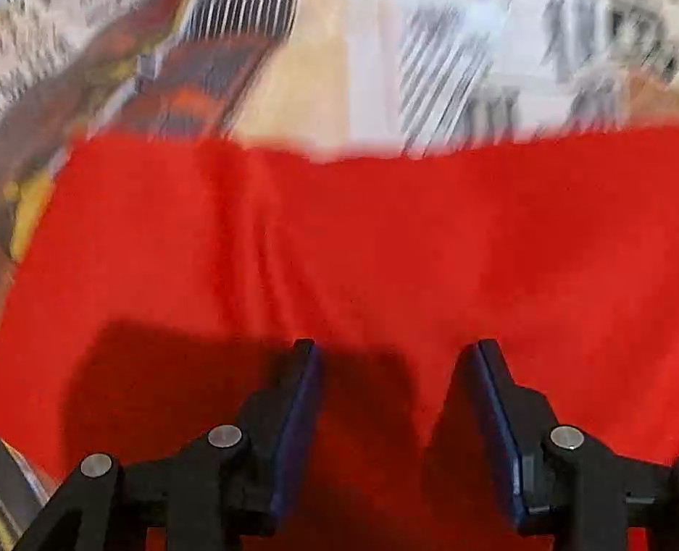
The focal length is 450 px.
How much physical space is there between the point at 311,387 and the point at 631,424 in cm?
9.5

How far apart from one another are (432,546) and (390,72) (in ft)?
0.645

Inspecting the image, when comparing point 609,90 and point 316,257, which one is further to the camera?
point 609,90

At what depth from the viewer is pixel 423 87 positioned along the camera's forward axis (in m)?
0.196

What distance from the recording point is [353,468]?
0.113m

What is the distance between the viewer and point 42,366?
4.63 inches

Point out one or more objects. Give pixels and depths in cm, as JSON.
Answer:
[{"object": "newspaper-print cover", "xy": [361, 14], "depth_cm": 20.0}, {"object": "large red garment", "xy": [434, 246], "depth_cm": 13.3}]

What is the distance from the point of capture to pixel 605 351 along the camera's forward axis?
0.116 meters

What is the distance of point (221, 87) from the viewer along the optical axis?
0.190m

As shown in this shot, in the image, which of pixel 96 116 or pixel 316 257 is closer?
pixel 316 257

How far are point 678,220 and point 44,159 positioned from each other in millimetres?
262

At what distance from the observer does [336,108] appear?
191 millimetres

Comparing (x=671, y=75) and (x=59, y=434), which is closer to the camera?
(x=59, y=434)

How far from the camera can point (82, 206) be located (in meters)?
0.131

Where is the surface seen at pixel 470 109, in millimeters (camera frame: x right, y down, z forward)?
(61, -78, 192)

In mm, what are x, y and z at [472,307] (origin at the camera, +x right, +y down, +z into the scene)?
(38, 10, 125)

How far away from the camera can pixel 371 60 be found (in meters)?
0.198

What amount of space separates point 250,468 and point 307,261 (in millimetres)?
66
